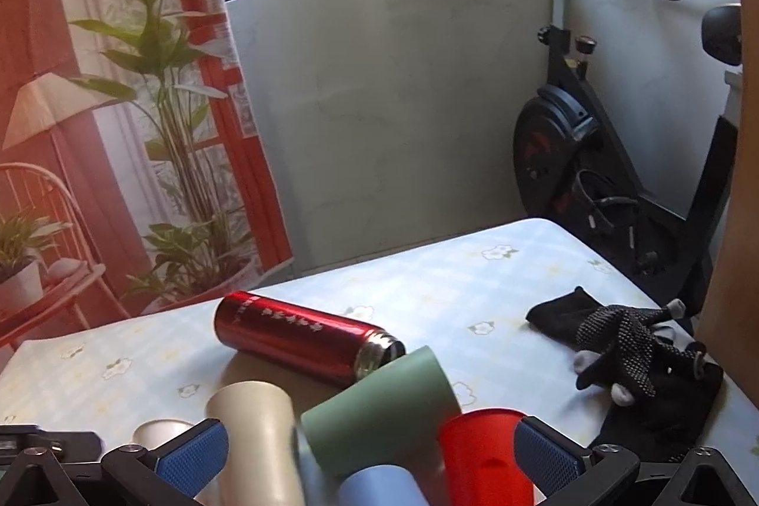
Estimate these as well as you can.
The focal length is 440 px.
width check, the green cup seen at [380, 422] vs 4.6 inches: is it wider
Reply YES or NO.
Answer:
NO.
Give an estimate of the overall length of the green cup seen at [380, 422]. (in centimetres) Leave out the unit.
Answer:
10.8
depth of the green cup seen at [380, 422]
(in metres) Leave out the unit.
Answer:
0.296
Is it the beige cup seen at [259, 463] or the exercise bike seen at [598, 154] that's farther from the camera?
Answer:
exercise bike
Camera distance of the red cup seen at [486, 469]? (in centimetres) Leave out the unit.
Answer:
24.8
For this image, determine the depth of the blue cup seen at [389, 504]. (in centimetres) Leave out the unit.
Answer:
24.5
